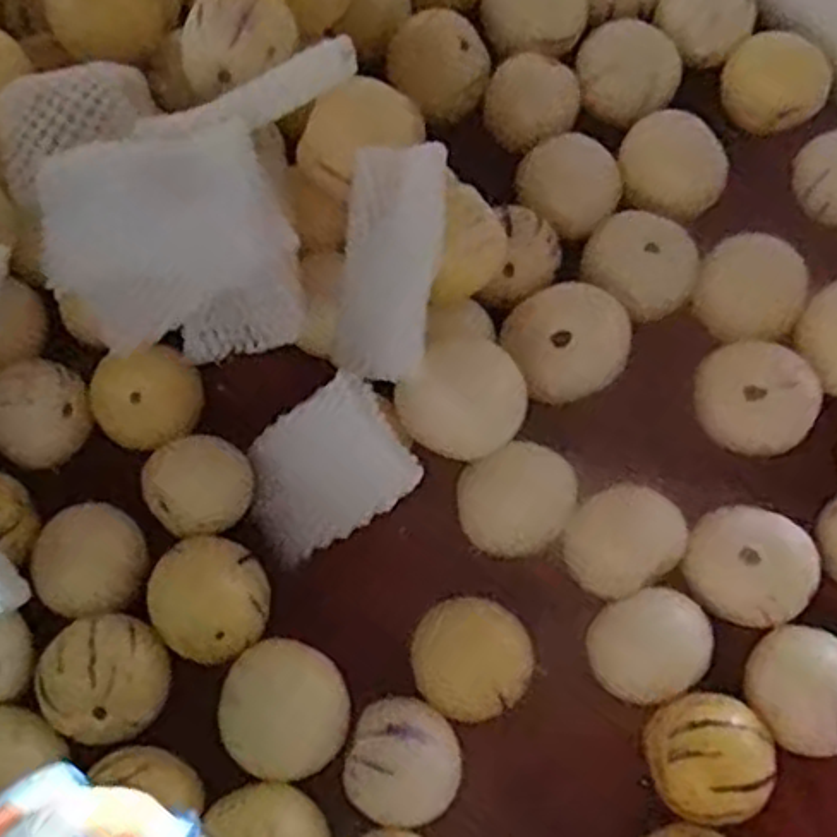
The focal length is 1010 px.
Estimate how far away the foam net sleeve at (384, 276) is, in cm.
46.1
